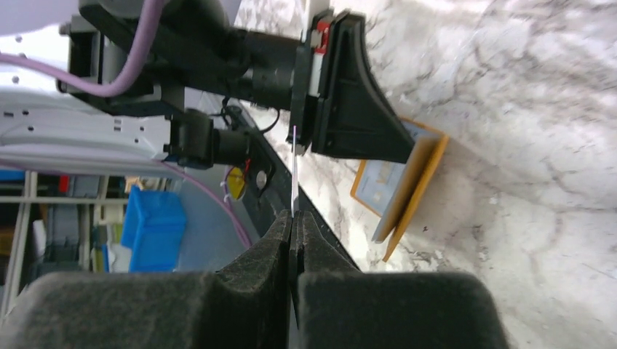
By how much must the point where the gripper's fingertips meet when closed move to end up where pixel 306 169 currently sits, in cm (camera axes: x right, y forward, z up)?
(0.1, 29.1, 2.9)

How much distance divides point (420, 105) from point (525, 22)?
0.333 ft

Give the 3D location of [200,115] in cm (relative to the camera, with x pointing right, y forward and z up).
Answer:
(-17.1, 48.6, 9.5)

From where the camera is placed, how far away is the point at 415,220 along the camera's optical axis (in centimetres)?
30.4

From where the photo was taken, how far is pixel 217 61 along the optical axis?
0.224 m

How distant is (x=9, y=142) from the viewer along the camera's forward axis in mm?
361

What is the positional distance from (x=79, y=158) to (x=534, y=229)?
69.8cm

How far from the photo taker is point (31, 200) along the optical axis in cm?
213.9

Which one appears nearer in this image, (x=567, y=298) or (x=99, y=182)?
(x=567, y=298)

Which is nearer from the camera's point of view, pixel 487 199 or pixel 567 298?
pixel 567 298

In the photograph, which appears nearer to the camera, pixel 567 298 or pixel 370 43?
pixel 567 298

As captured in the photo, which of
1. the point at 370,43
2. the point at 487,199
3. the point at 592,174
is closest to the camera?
the point at 592,174

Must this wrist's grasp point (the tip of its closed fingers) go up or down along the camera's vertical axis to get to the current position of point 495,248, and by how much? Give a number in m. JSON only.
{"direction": "down", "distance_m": 0.038}

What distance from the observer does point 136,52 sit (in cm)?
18.9

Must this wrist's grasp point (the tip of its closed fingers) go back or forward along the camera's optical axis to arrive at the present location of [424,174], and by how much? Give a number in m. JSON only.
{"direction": "forward", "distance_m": 0.075}

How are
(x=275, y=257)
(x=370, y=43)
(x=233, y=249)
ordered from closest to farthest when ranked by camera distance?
(x=275, y=257), (x=370, y=43), (x=233, y=249)

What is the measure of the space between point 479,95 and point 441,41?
6.7 cm

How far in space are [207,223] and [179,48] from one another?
0.564 metres

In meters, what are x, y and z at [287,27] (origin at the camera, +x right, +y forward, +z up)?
(-0.038, 0.501, 0.237)

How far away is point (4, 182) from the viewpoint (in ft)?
6.817

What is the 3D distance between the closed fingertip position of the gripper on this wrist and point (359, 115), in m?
0.119

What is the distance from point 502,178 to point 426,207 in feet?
0.230

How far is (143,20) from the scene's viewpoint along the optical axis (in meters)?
0.168

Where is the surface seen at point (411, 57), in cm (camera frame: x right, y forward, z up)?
(10.1, 31.6, 12.0)

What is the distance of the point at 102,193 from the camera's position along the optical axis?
2319mm

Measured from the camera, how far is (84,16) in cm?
17.9

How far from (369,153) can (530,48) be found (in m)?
0.143
